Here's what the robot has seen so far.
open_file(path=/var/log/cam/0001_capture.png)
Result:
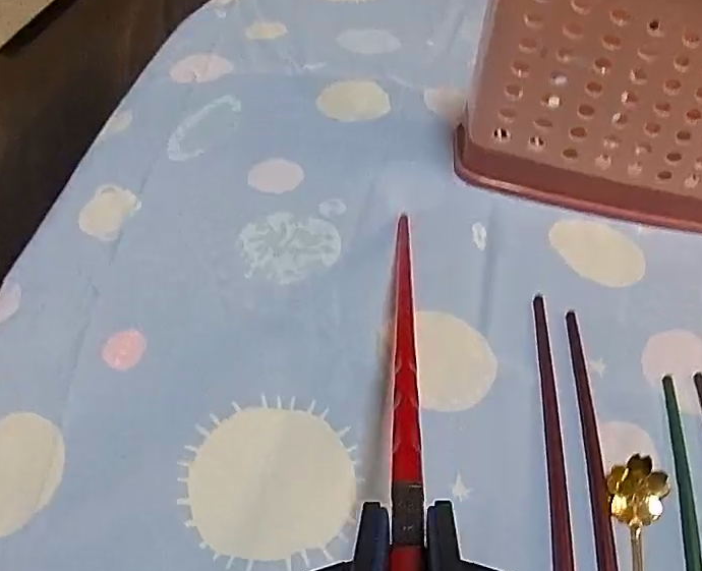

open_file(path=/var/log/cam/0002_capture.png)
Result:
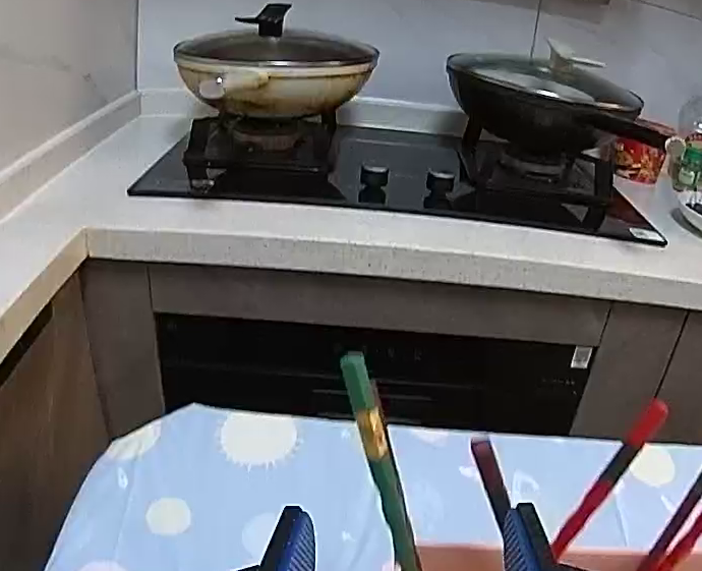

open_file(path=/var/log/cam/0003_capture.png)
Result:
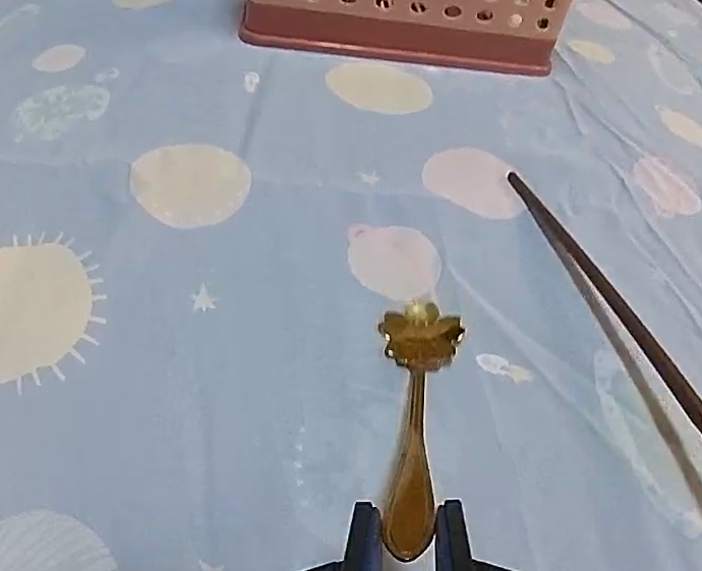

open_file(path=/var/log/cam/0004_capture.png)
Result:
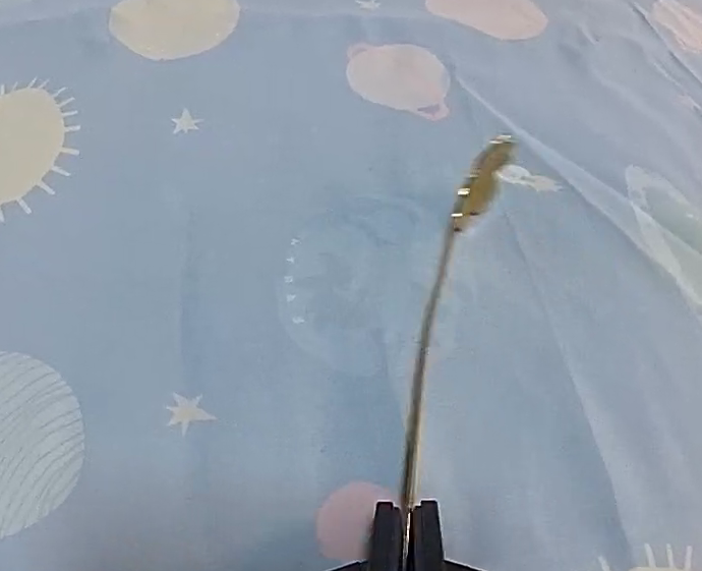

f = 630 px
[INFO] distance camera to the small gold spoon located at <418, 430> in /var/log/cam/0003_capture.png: 18.7 cm
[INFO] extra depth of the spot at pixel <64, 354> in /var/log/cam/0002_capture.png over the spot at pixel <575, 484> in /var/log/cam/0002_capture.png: 24.4 cm
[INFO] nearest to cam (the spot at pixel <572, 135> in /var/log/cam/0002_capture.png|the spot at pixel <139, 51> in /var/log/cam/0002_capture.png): the spot at pixel <572, 135> in /var/log/cam/0002_capture.png
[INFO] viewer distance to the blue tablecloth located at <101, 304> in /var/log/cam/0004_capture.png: 14.8 cm
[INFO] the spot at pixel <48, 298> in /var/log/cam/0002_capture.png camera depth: 63.5 cm
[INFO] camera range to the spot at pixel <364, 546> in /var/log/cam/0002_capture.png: 41.2 cm
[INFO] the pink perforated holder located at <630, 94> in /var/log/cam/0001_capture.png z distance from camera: 28.7 cm
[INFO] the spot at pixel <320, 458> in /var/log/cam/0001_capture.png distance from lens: 22.4 cm
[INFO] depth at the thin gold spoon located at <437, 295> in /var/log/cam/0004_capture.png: 15.6 cm
